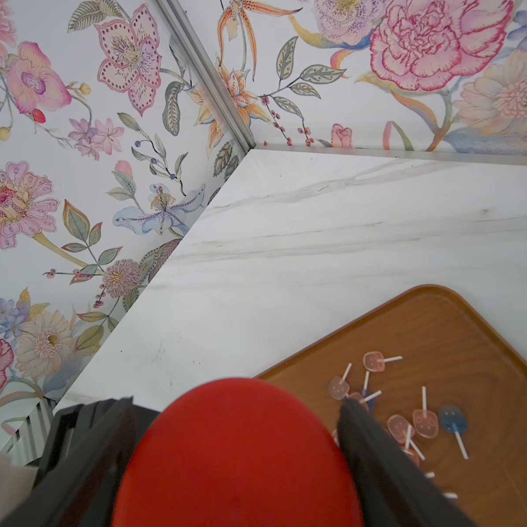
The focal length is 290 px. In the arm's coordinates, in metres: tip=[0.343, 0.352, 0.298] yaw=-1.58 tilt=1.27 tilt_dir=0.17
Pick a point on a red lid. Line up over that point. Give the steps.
Red lid: at (236, 460)
Going straight down, the gripper lands at: (239, 420)
Error right in the picture ≈ 0.005 m
Error up in the picture ≈ -0.012 m
Picture right, in the arm's axes = (cos(yaw), sin(yaw)) = (cos(-1.58), sin(-1.58)) = (-0.009, -1.000)
Picture up, in the arm's axes = (-sin(yaw), cos(yaw)) = (1.000, -0.009)
Move = error right × picture right + error up × picture up = 0.005 × (-0.009, -1.000) + (-0.012) × (1.000, -0.009) = (-0.012, -0.005) m
Target = tip + move = (0.343, 0.352) + (-0.012, -0.005) = (0.331, 0.347) m
Length of the move = √((-0.012)² + (-0.005)²) = 0.013 m
Already lined up (within 0.02 m)? 0.013 < 0.02, so yes
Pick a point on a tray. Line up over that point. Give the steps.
Tray: at (510, 361)
Going straight down, the gripper lands at: (239, 420)
Error right in the picture ≈ 0.141 m
Error up in the picture ≈ 0.096 m
Picture right, in the arm's axes = (cos(yaw), sin(yaw)) = (cos(-1.58), sin(-1.58)) = (-0.009, -1.000)
Picture up, in the arm's axes = (-sin(yaw), cos(yaw)) = (1.000, -0.009)
Move = error right × picture right + error up × picture up = 0.141 × (-0.009, -1.000) + 0.096 × (1.000, -0.009) = (0.095, -0.142) m
Target = tip + move = (0.343, 0.352) + (0.095, -0.142) = (0.438, 0.210) m
Length of the move = √(0.095² + (-0.142)²) = 0.171 m
Already lined up (within 0.02 m)? 0.171 ≥ 0.02, so no
